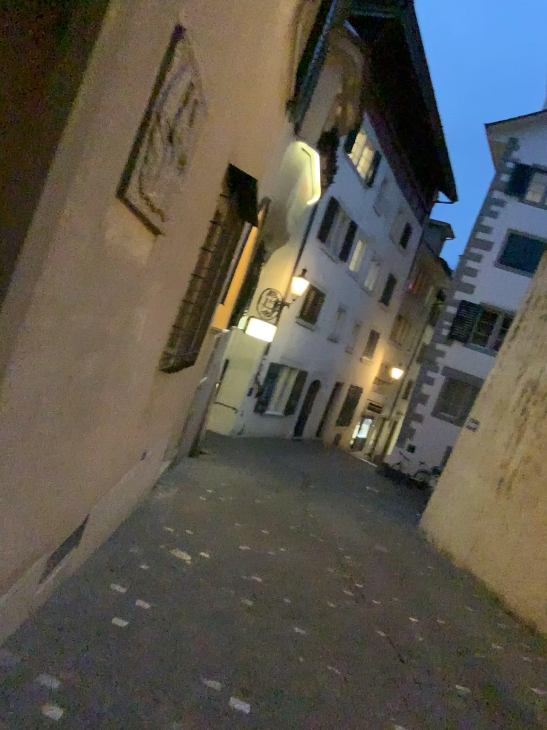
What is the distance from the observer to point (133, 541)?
15.6 ft

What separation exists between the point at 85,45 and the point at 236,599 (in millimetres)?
3944

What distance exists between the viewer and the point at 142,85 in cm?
186

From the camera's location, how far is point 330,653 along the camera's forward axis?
163 inches

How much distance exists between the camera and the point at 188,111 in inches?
96.8

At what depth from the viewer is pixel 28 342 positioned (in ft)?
5.56

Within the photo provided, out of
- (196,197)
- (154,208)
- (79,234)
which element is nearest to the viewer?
(79,234)

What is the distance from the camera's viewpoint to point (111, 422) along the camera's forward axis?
338 centimetres

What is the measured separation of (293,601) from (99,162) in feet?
13.5

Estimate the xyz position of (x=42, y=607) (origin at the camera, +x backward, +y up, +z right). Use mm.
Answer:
(-3064, -1261, -1159)

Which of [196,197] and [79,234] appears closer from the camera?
[79,234]

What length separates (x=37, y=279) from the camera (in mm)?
1581

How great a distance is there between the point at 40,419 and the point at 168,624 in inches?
77.8

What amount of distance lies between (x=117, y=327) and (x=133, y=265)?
30 cm

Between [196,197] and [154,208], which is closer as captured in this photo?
[154,208]

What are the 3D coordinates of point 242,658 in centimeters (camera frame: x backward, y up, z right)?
(-349, -173, -18)

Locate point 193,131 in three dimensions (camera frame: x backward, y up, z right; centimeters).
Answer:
(-279, 104, -36)

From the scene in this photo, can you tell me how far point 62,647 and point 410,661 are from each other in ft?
9.31

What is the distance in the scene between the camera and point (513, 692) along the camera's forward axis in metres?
4.54

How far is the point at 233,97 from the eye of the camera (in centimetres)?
352

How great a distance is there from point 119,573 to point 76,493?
3.47 ft

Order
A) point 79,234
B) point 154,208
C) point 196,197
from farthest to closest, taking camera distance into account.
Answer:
point 196,197
point 154,208
point 79,234
